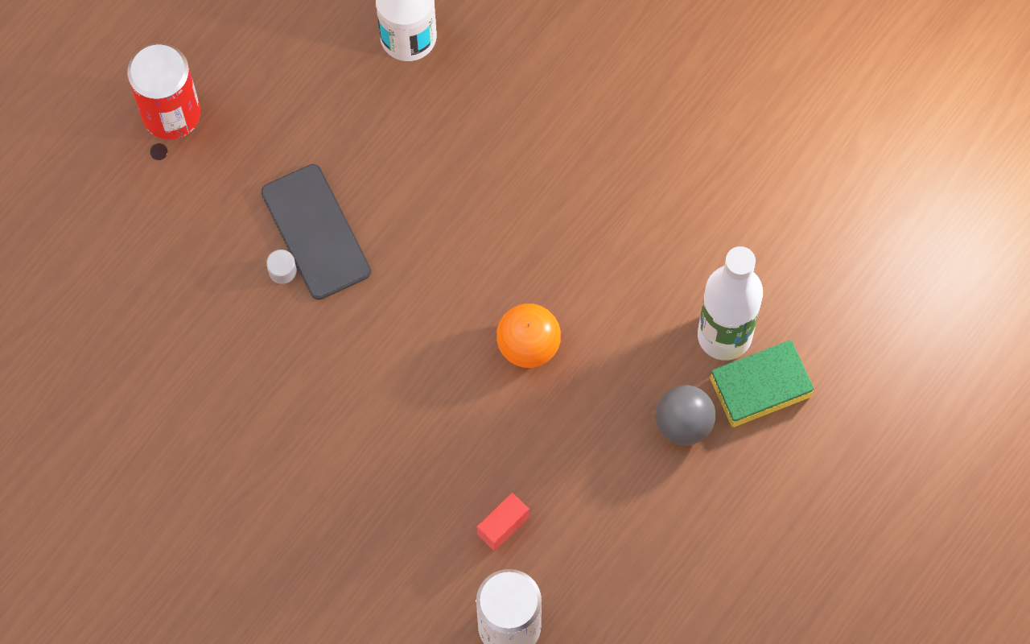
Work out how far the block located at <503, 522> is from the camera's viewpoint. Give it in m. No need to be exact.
2.8
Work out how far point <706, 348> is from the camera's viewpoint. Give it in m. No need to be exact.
2.9
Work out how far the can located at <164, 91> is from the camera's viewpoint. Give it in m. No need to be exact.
2.9
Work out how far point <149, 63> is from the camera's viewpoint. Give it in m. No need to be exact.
2.9
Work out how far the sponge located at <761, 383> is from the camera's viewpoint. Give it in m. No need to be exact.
2.9
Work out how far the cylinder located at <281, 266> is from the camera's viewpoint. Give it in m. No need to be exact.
2.9
